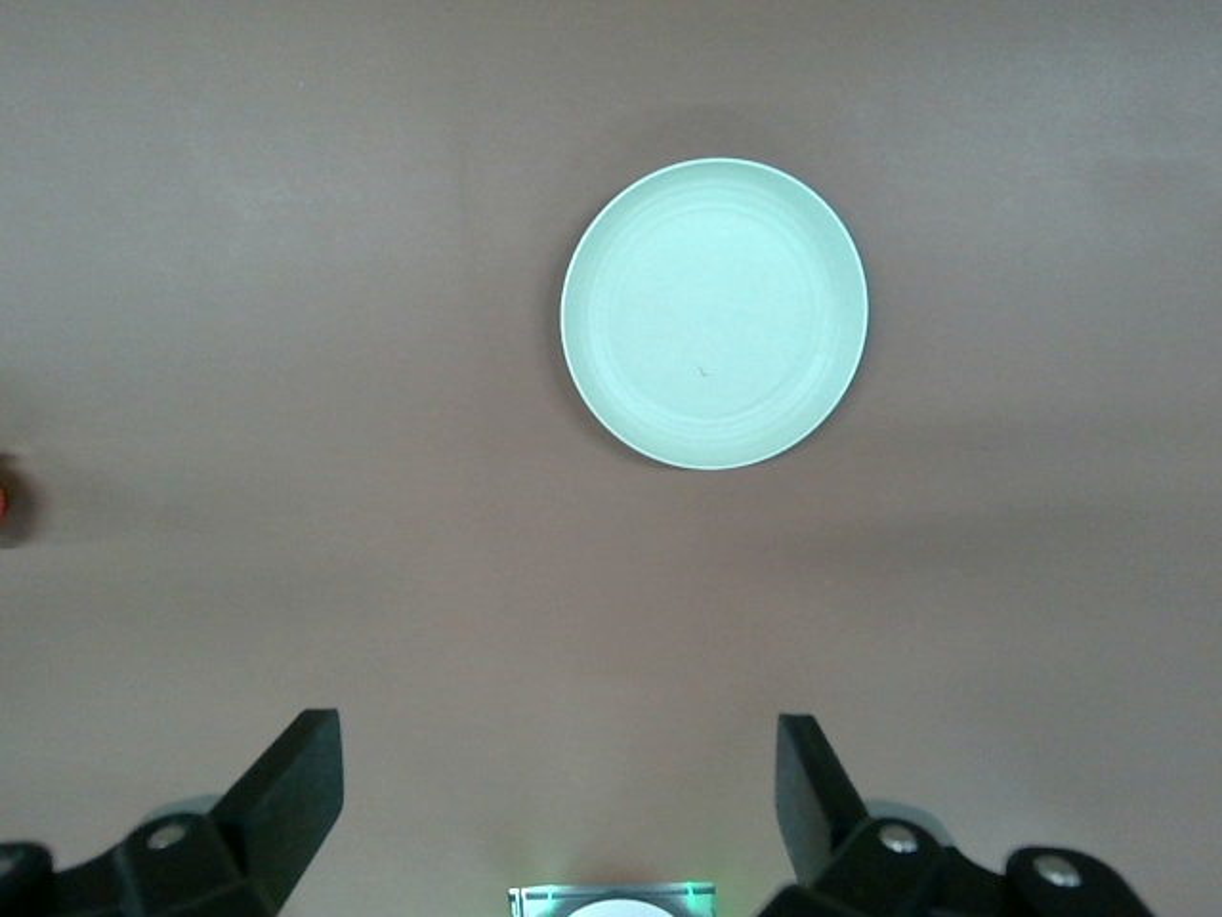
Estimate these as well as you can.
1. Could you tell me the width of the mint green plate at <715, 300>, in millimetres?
It measures about 223 mm.
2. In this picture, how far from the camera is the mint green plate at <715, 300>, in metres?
Around 0.56 m.
